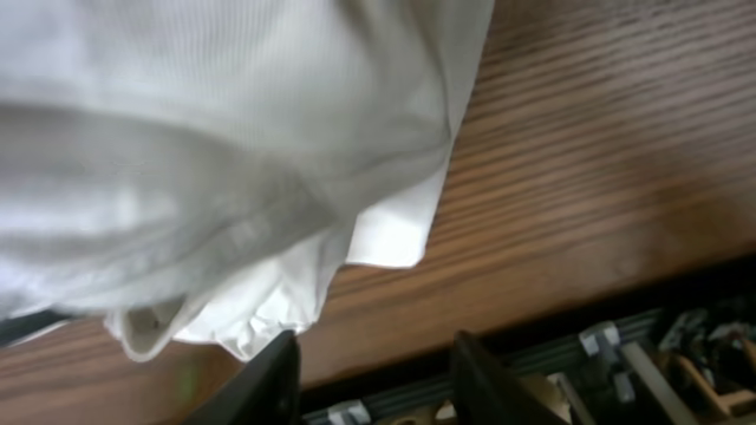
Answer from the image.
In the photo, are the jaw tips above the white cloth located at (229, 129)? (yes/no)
No.
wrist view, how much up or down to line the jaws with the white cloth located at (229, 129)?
Up by 1.5 inches.
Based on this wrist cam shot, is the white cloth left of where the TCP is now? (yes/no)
Yes.
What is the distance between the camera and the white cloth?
5.4 inches.
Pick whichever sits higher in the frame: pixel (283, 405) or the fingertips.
The fingertips.
